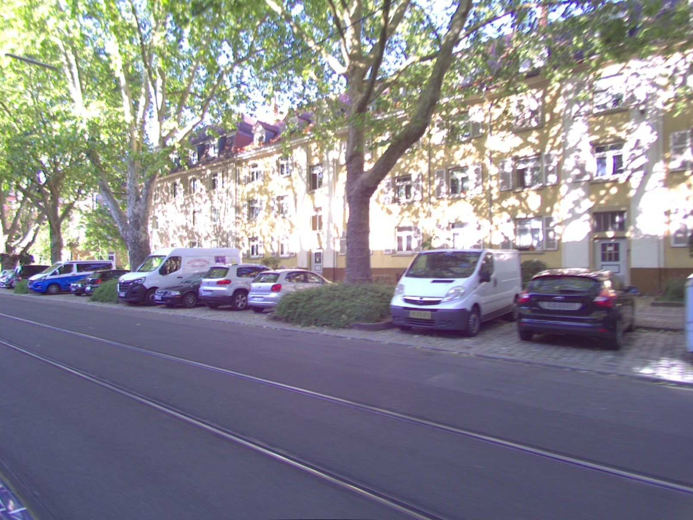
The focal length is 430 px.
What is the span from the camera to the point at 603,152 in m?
19.9

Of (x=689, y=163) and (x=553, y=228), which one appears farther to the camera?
(x=553, y=228)

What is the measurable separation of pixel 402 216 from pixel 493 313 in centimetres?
1555

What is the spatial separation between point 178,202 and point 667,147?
3663cm

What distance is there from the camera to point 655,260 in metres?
18.0

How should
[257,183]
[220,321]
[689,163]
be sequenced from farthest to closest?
[257,183] > [689,163] > [220,321]

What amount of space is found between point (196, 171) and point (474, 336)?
3386 centimetres

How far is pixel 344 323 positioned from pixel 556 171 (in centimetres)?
1477

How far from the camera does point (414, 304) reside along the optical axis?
31.3 feet

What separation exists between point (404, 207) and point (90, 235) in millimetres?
39703

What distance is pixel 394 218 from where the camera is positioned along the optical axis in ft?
84.5

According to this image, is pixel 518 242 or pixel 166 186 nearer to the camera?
pixel 518 242

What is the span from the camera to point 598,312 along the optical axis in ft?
25.8

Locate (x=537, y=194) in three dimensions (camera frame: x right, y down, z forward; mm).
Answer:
(8975, -3006, 20911)

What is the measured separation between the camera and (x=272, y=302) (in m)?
13.7

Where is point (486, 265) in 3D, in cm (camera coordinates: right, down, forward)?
(321, 13, 1016)

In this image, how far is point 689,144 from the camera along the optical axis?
57.4 feet

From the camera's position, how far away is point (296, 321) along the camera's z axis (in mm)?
11560

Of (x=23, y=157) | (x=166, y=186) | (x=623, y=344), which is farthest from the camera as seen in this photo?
(x=166, y=186)

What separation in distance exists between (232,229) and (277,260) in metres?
7.32

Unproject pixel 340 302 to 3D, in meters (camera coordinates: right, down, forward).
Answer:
(-0.18, 1.10, 11.49)

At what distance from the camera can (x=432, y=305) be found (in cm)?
935
